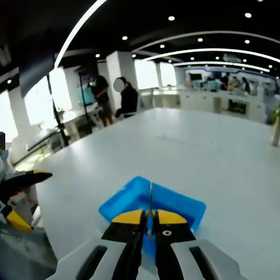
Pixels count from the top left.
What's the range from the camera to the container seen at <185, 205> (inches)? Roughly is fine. The camera is 8 in from the container seen at <185, 205>.
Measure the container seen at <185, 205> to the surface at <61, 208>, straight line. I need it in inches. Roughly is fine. I'd say 13 in.
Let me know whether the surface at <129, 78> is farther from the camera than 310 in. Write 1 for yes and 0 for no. 0
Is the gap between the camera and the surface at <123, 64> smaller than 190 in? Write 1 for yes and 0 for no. 1
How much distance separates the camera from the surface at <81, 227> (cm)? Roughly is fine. It's roughly 21 cm from the lens.
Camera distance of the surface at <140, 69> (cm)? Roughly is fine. Somewhere near 450 cm.
